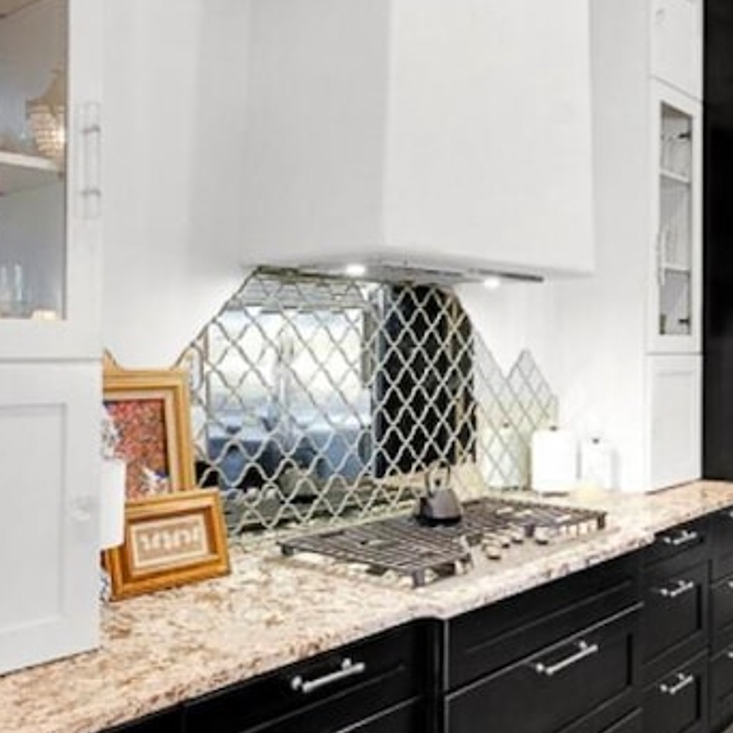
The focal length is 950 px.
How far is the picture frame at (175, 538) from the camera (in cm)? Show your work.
Edge pixels: (104, 558), (227, 533)
Physical size ≈ 25.9 cm
Size in pixels = sqrt((227 - 104)^2 + (558 - 533)^2) = 126 px
Depth = focal length * physical size / size in pixels = 950 * 25.9 / 126 = 195.3 cm
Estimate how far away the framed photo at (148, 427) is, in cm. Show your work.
Edge pixels: (117, 361), (132, 501)
Physical size ≈ 30.4 cm
Size in pixels = sqrt((132 - 117)^2 + (501 - 361)^2) = 141 px
Depth = focal length * physical size / size in pixels = 950 * 30.4 / 141 = 204.8 cm
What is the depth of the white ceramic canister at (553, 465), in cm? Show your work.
Edge pixels: (553, 427), (553, 494)
Physical size ≈ 22.6 cm
Size in pixels = 494 - 427 = 67 px
Depth = focal length * physical size / size in pixels = 950 * 22.6 / 67 = 320.4 cm
